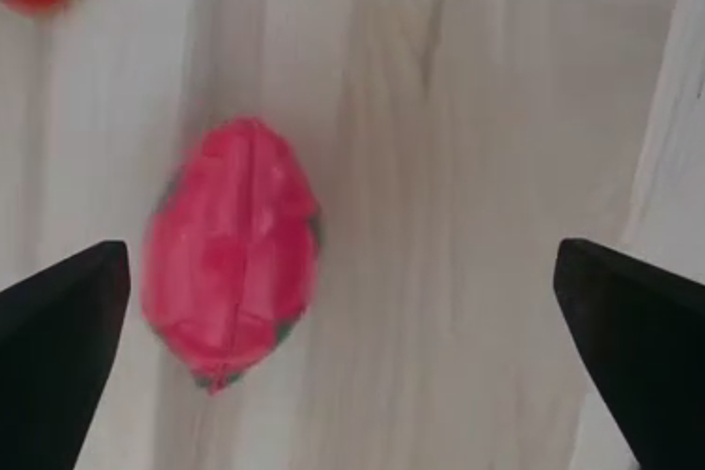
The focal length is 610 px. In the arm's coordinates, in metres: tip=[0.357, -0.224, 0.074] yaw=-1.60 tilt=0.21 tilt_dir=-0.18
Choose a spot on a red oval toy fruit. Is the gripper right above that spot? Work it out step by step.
Red oval toy fruit: at (232, 236)
Going straight down, the gripper lands at: (319, 194)
Offset right in the picture ≈ -0.024 m
Offset up in the picture ≈ -0.003 m
Picture right, in the arm's axes = (cos(yaw), sin(yaw)) = (cos(-1.60), sin(-1.60)) = (-0.029, -1.000)
Picture up, in the arm's axes = (-sin(yaw), cos(yaw)) = (1.000, -0.029)
Move = offset right × picture right + offset up × picture up = -0.024 × (-0.029, -1.000) + (-0.003) × (1.000, -0.029) = (-0.002, 0.024) m
New position = tip + move = (0.357, -0.224) + (-0.002, 0.024) = (0.355, -0.200) m
Distance to move = √((-0.002)² + 0.024²) = 0.024 m
Lined up (within 0.02 m)? 0.024 ≥ 0.02, so no
